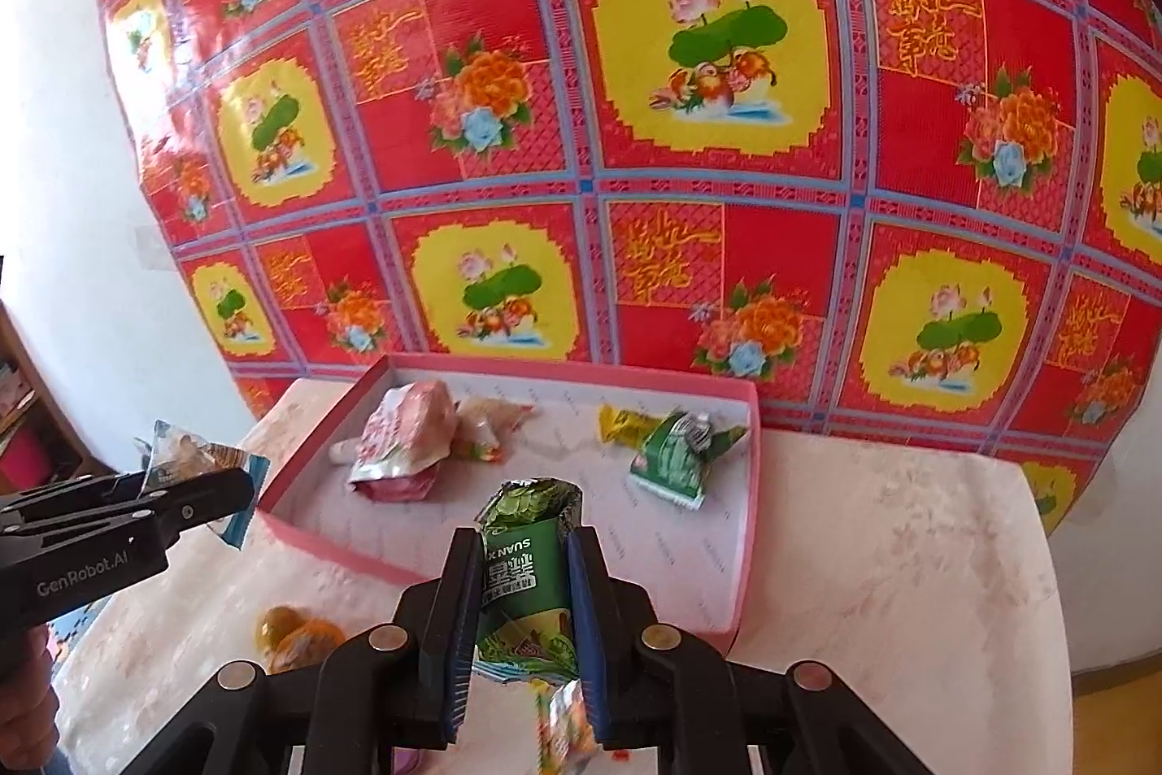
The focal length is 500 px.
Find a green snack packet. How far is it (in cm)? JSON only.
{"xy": [678, 452], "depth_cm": 25.2}
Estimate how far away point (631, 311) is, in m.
0.295
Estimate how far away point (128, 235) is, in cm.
42.0
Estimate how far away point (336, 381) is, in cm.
43.6
